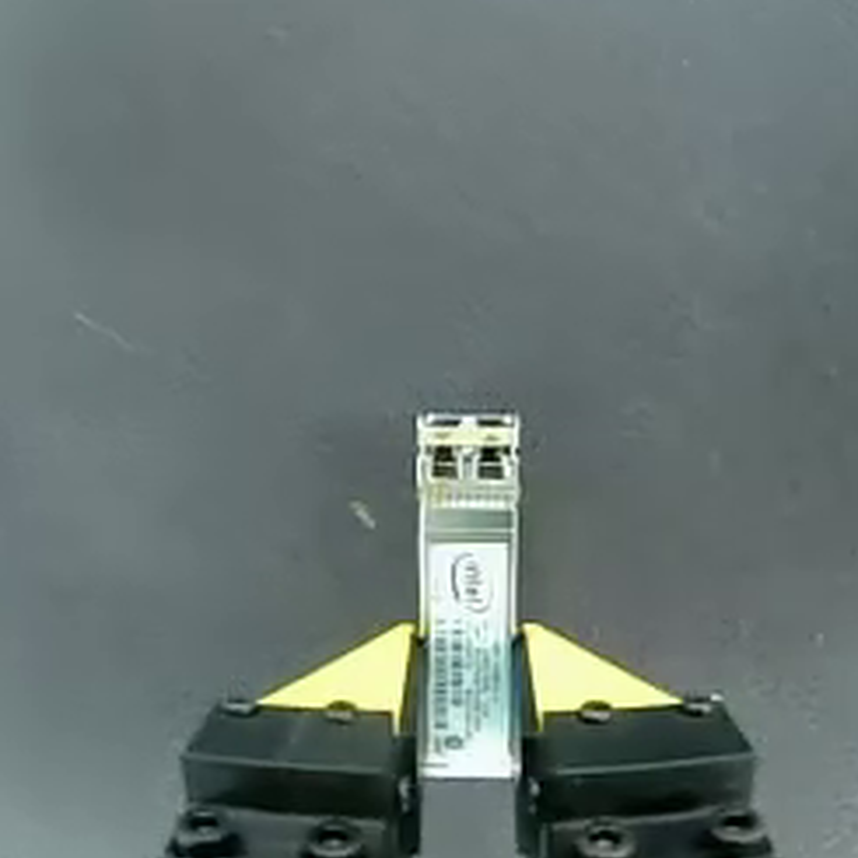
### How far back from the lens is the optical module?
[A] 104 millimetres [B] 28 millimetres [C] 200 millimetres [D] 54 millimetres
A

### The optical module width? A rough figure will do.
14 millimetres

